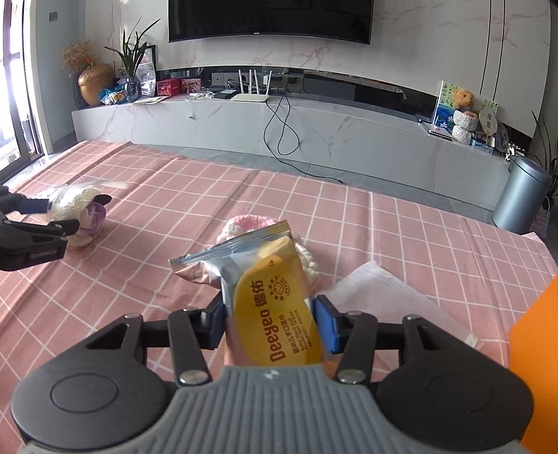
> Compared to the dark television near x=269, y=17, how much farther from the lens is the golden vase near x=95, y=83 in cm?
34.0 cm
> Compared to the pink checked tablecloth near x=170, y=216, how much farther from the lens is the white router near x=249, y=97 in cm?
103.2 cm
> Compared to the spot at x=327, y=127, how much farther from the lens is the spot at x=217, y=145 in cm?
22.0 cm
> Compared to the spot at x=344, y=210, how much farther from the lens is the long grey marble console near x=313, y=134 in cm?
95.6 cm
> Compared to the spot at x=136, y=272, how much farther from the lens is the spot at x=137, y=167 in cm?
19.3 cm
